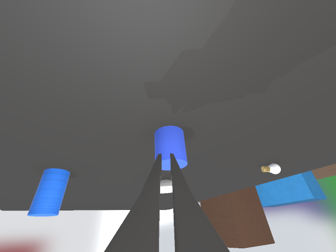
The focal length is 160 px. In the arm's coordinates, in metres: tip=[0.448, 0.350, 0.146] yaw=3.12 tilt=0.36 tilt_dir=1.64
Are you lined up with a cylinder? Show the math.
Cylinder: at (170, 144)
Going straight down, the gripper lands at: (163, 111)
Gap right in the image ≈ 0.008 m
Gap up in the image ≈ -0.034 m
Image right, in the arm's axes = (cos(yaw), sin(yaw)) = (cos(3.12), sin(3.12)) = (-1.000, 0.022)
Image up, in the arm's axes = (-sin(yaw), cos(yaw)) = (-0.022, -1.000)
Move = gap right * image right + gap up * image up = 0.008 * (-1.000, 0.022) + (-0.034) * (-0.022, -1.000) = (-0.007, 0.034) m
Goal = tip + move = (0.448, 0.350) + (-0.007, 0.034) = (0.441, 0.384) m
Length of the move = sqrt((-0.007)^2 + 0.034^2) = 0.035 m
Lined up (within 0.02 m)? 0.035 >= 0.02, so no
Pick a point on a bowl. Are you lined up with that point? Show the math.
Bowl: at (166, 189)
Going straight down, the gripper lands at: (163, 111)
Gap right in the image ≈ -0.007 m
Gap up in the image ≈ -0.367 m
Image right, in the arm's axes = (cos(yaw), sin(yaw)) = (cos(3.12), sin(3.12)) = (-1.000, 0.022)
Image up, in the arm's axes = (-sin(yaw), cos(yaw)) = (-0.022, -1.000)
Move = gap right * image right + gap up * image up = -0.007 * (-1.000, 0.022) + (-0.367) * (-0.022, -1.000) = (0.015, 0.367) m
Goal = tip + move = (0.448, 0.350) + (0.015, 0.367) = (0.463, 0.717) m
Length of the move = sqrt(0.015^2 + 0.367^2) = 0.367 m
Lined up (within 0.02 m)? 0.367 >= 0.02, so no
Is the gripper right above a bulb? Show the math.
Bulb: at (271, 168)
Going straight down, the gripper lands at: (163, 111)
Gap right in the image ≈ 0.246 m
Gap up in the image ≈ -0.220 m
Image right, in the arm's axes = (cos(yaw), sin(yaw)) = (cos(3.12), sin(3.12)) = (-1.000, 0.022)
Image up, in the arm's axes = (-sin(yaw), cos(yaw)) = (-0.022, -1.000)
Move = gap right * image right + gap up * image up = 0.246 * (-1.000, 0.022) + (-0.220) * (-0.022, -1.000) = (-0.241, 0.225) m
Goal = tip + move = (0.448, 0.350) + (-0.241, 0.225) = (0.207, 0.575) m
Length of the move = sqrt((-0.241)^2 + 0.225^2) = 0.330 m
Lined up (within 0.02 m)? 0.330 >= 0.02, so no
